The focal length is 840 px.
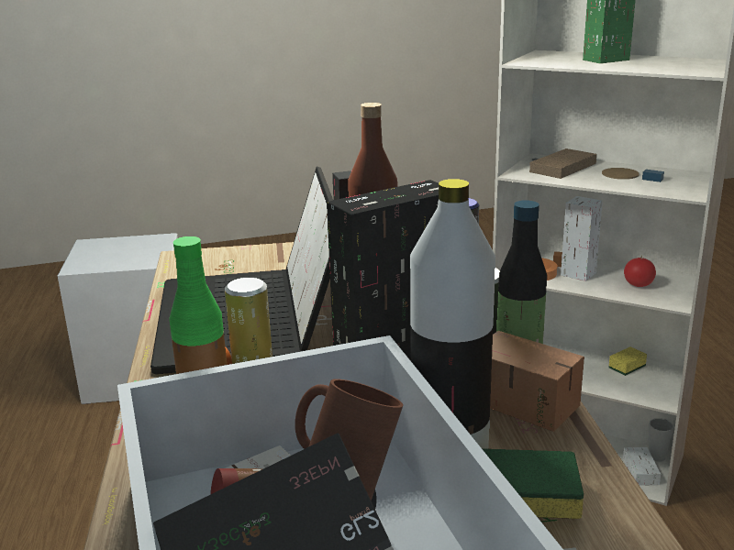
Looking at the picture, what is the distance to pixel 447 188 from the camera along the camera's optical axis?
82.9 centimetres

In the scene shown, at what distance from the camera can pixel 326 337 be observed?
47.79 inches

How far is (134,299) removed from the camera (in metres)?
2.638

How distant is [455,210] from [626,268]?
4.673 ft

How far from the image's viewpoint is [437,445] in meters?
0.824

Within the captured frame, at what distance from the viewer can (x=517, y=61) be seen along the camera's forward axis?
2.038m

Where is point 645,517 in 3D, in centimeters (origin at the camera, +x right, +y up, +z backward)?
(27.8, -24.2, -83.9)

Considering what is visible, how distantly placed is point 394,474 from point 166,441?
0.247 meters

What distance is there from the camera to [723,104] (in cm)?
180.0

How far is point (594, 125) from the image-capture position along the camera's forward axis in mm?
2199

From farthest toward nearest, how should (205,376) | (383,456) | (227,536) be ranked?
1. (205,376)
2. (383,456)
3. (227,536)

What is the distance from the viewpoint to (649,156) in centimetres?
216.0

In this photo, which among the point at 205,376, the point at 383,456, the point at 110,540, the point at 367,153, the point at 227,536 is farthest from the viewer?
the point at 367,153

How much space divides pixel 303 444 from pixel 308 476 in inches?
5.24

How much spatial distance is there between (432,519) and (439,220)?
0.981ft

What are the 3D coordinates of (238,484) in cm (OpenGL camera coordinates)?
(-10.3, -16.7, -66.9)

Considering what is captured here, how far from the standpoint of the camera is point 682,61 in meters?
1.978

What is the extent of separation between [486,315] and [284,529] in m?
0.329

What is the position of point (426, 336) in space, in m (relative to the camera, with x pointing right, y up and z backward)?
(0.061, -0.064, -0.871)

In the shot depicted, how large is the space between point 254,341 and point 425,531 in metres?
0.356

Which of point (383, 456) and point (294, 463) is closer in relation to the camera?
point (294, 463)

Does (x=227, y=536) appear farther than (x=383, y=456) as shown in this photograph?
No

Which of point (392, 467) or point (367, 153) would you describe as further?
point (367, 153)
